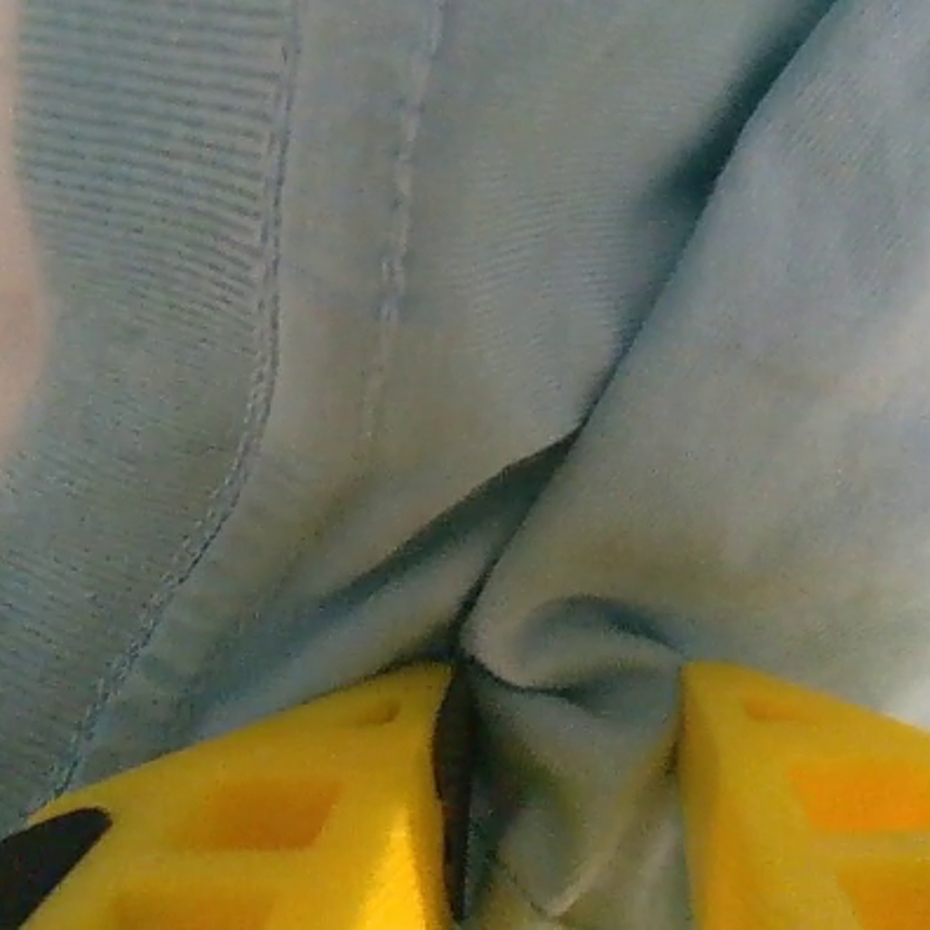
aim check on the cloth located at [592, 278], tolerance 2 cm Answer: no
